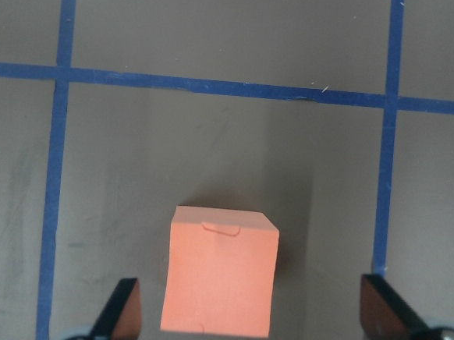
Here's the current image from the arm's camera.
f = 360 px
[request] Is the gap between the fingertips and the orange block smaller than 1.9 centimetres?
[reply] no
